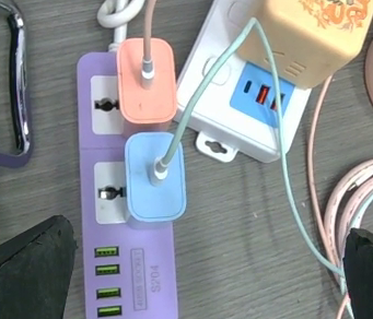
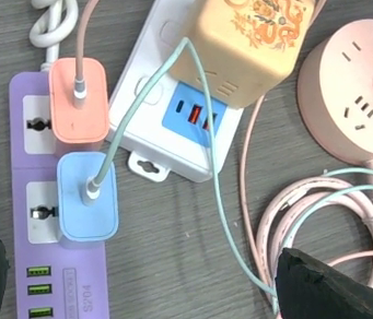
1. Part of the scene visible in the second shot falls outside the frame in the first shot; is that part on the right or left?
Right.
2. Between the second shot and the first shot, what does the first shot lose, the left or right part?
Right.
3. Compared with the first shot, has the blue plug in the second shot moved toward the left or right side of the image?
Left.
